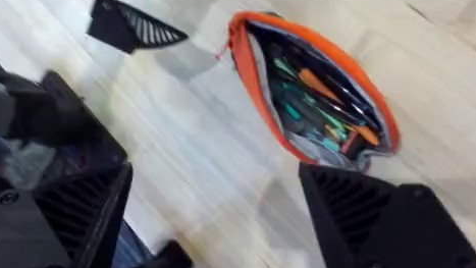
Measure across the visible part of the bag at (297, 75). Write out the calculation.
Real size: about 21.1 cm
Edges: (249, 12), (367, 166)
Apparent size = sqrt((367 - 249)^2 + (166 - 12)^2) = 194 px
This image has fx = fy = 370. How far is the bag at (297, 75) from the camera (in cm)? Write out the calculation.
Distance from the camera = focal length * real size / apparent size = 370 * 21.1 / 194 = 40.2 cm
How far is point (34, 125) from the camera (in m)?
0.466
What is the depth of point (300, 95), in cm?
42.2
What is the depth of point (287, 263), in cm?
45.5
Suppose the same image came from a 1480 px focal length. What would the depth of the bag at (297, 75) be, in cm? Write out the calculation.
Distance from the camera = focal length * real size / apparent size = 1480 * 21.1 / 194 = 161.0 cm
